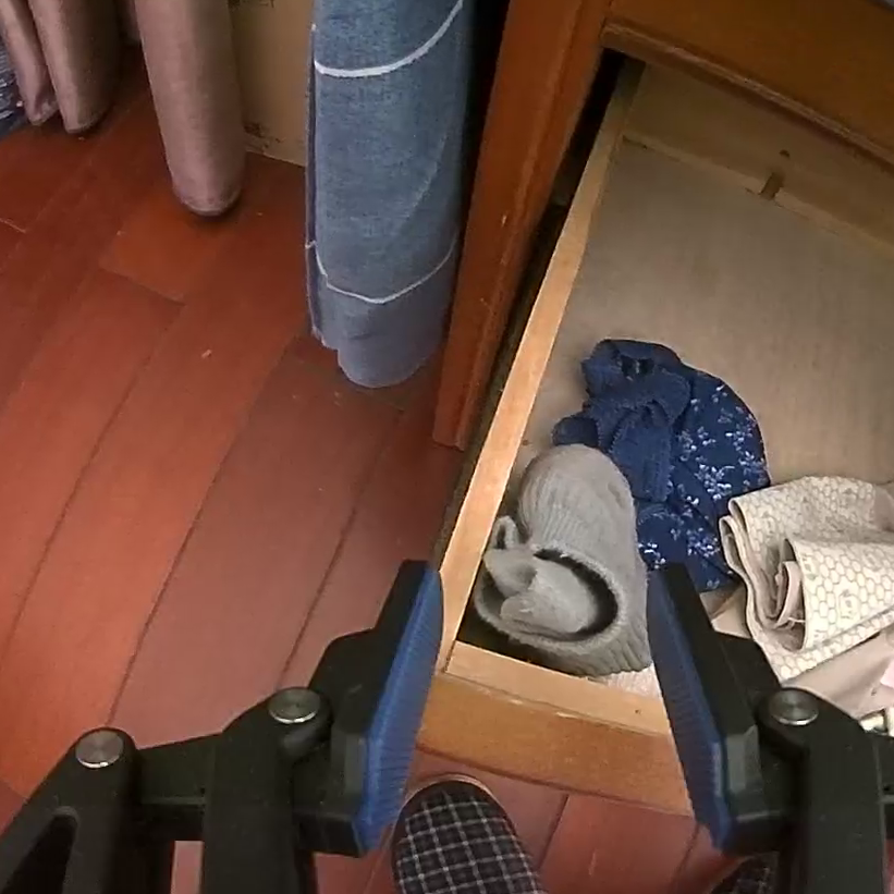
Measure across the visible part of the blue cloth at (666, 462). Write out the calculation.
True size ≈ 7.6 cm
Edge pixels: (565, 418), (740, 494)
Apparent size = √((740 - 565)² + (494 - 418)²) = 191 px
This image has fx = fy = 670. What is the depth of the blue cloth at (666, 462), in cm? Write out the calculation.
Distance = focal length · true size / apparent size = 670 · 7.6 / 191 = 26.7 cm
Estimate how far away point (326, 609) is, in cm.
47.3
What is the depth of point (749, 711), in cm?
7.0
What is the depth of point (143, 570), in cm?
45.1
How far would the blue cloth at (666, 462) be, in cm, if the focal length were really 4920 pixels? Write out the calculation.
Distance = focal length · true size / apparent size = 4920 · 7.6 / 191 = 195.8 cm
